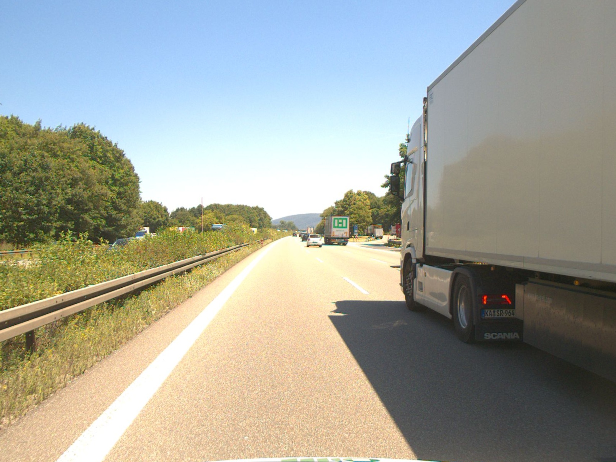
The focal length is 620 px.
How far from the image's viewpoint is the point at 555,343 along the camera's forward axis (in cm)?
737

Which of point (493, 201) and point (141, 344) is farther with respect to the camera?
point (141, 344)

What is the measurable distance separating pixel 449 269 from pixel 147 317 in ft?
17.1

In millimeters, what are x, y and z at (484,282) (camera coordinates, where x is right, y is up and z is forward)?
(2345, -655, 8294)

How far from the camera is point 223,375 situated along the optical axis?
6.68m

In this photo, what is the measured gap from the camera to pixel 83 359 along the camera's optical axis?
738 cm

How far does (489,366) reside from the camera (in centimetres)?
738

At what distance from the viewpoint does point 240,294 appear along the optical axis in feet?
50.9

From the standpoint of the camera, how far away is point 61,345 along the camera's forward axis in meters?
8.07

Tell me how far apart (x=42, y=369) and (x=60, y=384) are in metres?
0.34

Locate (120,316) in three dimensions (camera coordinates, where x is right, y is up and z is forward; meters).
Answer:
(-2.99, -1.30, 9.88)

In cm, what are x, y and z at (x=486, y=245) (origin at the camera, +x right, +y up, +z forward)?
(232, -17, 813)

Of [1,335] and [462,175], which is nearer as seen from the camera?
[1,335]

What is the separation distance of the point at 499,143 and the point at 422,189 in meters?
4.49

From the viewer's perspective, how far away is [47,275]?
956 cm

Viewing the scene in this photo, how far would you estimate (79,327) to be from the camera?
805 centimetres

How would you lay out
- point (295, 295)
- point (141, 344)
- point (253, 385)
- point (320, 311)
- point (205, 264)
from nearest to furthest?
point (253, 385), point (141, 344), point (320, 311), point (295, 295), point (205, 264)

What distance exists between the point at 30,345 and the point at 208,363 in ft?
7.73

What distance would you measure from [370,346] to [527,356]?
2021 mm

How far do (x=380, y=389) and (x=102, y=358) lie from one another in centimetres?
356

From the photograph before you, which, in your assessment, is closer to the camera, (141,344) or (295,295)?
(141,344)

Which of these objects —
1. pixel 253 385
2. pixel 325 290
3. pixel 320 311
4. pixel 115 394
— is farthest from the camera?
pixel 325 290

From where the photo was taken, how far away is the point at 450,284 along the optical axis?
981 cm
